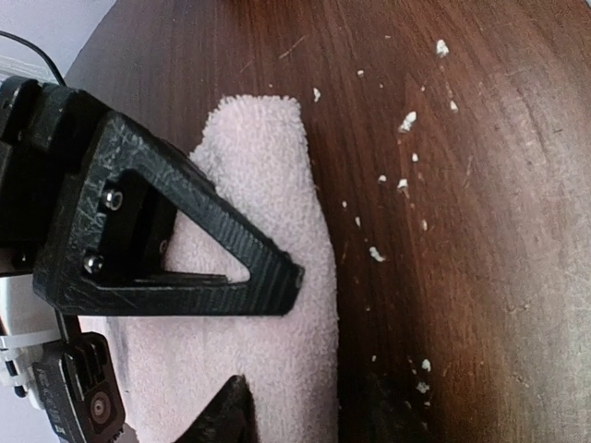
Find the distance between the flat towel at (269,175) and the camera. No need to be exact. Tell me briefly.
9 centimeters.

So how far away from us is the spot at (325,377) in this picture? No need to be exact. Tell me briefly.
That's 9 centimeters.

Which of the spot at (191,127) and the spot at (492,404) is at the front, depth-wise? Tell me briefly.
It's the spot at (492,404).

